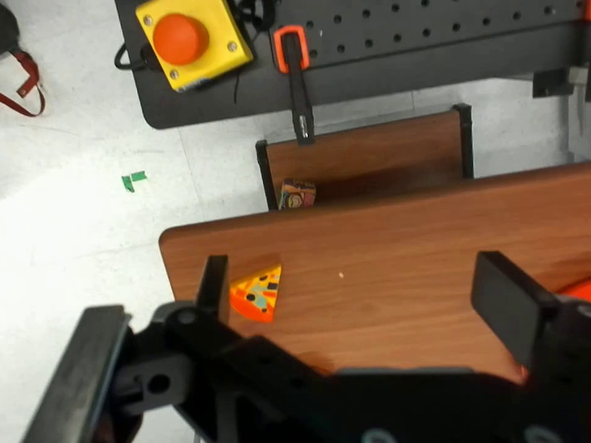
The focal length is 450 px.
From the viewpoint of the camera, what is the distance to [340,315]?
515 millimetres

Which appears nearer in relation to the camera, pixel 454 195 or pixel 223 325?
pixel 223 325

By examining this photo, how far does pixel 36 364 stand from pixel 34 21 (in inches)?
42.34

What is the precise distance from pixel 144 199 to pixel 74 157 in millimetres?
221

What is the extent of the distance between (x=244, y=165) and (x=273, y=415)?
115.3 centimetres

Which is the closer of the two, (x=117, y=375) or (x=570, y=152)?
(x=117, y=375)

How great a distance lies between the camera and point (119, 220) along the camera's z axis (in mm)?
1285

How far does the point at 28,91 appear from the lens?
115.7cm

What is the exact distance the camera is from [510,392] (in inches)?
3.57

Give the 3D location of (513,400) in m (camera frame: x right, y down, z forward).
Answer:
(0.040, 0.033, 0.085)

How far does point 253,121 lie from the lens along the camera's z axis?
1.165 metres

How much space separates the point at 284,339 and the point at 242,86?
28.8 centimetres

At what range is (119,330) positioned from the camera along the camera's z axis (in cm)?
10.3

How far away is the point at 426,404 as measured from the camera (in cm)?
8.8

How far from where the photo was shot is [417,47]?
417 mm

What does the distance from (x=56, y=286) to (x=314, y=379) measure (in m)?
1.496

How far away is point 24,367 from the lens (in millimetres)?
1485

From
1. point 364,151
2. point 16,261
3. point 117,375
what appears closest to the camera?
point 117,375

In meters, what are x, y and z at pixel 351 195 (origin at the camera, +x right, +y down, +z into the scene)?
(0.140, -0.065, 1.150)

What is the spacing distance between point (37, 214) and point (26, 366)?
57.0cm

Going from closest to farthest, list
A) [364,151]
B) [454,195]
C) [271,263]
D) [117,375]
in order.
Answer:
[117,375]
[454,195]
[271,263]
[364,151]

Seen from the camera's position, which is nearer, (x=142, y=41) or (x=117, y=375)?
(x=117, y=375)

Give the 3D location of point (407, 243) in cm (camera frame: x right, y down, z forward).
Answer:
(11.7, 2.4, 47.8)
